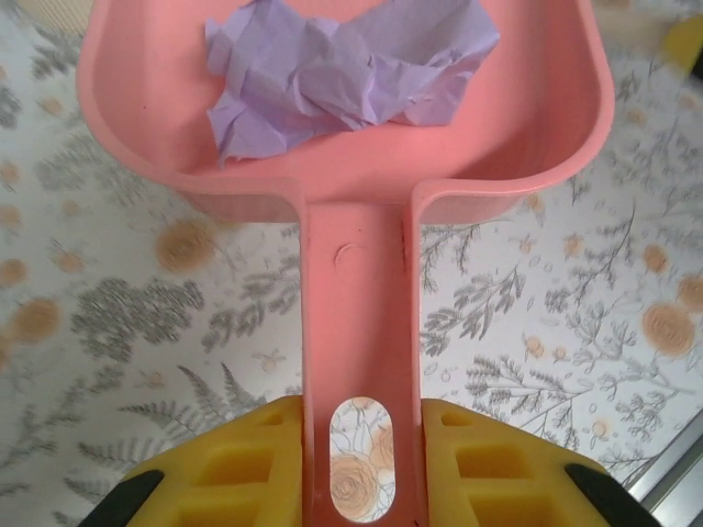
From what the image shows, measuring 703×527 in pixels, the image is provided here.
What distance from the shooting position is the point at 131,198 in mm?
314

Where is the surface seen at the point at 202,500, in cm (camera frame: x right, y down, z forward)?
(-2.1, 3.3, 5.9)

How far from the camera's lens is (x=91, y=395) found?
0.886 feet

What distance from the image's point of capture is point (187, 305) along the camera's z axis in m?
0.29

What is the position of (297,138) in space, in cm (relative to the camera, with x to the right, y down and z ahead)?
(-1.8, -4.0, 13.5)

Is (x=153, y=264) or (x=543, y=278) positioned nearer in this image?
(x=153, y=264)

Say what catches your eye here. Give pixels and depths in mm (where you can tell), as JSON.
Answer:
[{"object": "handle", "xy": [360, 318], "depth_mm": 89}, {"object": "pan", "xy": [143, 154]}, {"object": "paper scraps", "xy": [341, 71], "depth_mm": 136}]

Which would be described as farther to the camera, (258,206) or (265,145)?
(265,145)

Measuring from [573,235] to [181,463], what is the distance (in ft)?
1.11

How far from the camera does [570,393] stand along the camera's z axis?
29.6 cm

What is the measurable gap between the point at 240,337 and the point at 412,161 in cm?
19.9

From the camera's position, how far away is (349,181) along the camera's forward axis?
0.13m

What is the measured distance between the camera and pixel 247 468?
0.07 m

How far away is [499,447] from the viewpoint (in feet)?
0.24

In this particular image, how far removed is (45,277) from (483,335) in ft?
1.01

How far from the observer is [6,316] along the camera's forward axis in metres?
0.28

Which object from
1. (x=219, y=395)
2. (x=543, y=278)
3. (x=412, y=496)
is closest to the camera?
(x=412, y=496)

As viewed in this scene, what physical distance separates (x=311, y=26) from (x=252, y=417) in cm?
12.0
